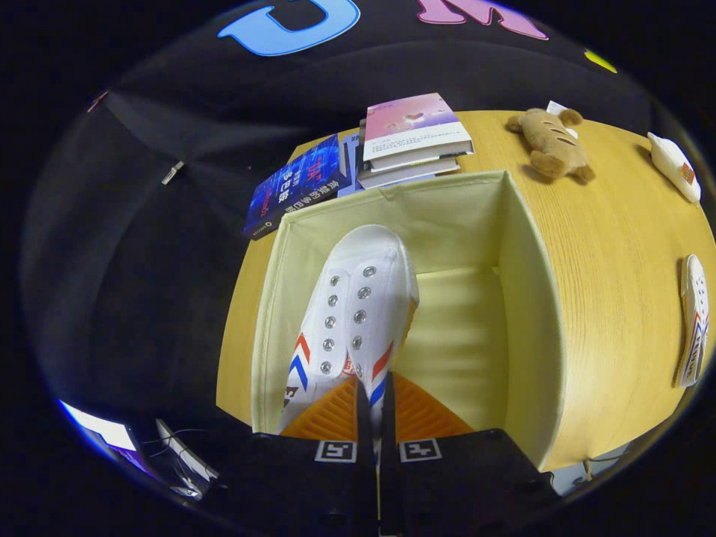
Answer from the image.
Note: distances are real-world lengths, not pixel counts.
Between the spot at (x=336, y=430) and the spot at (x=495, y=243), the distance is 233 mm.
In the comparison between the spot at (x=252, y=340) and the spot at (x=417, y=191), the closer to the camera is the spot at (x=417, y=191).
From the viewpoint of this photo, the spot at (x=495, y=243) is 222 mm away.
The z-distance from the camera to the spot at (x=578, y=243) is 229 mm.
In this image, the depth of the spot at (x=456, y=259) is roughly 266 mm.
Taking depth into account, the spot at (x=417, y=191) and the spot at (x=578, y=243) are 259 mm apart.
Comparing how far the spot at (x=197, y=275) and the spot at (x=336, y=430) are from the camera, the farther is the spot at (x=197, y=275).
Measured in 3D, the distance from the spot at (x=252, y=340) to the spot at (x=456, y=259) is 353 mm.
